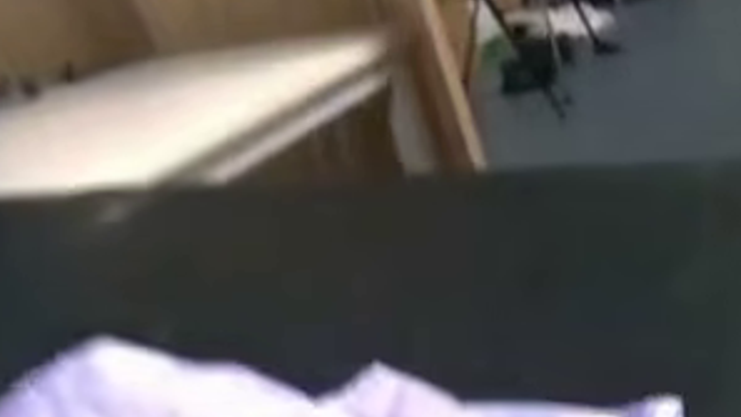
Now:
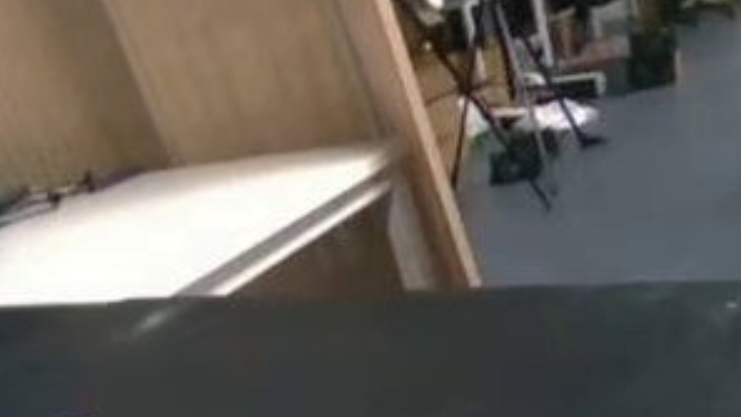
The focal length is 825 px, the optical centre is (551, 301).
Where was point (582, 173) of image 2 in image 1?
[598, 81]
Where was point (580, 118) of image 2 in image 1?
[596, 23]
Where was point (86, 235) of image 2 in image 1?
[64, 127]
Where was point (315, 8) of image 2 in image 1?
out of view
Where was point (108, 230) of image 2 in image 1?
[83, 121]
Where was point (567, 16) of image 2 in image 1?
out of view
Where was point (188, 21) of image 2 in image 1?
out of view
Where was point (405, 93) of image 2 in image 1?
out of view
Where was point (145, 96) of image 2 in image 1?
out of view
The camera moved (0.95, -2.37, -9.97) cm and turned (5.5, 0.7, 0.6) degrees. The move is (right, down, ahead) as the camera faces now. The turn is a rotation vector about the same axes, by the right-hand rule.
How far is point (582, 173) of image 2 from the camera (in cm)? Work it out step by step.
Match in image 1: (598, 81)
Lens distortion: small
Without the rotation = (598, 81) rotated by (-5.5, -0.7, -0.6) degrees = (585, 164)
Shift in y = 164 − 173 = -9 px, too small to triangulate
Depth by eye ≈ 372.3 cm
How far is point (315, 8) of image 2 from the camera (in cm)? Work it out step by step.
Match in image 1: out of view, so can't triangulate
Depth by eye ≈ 154.0 cm
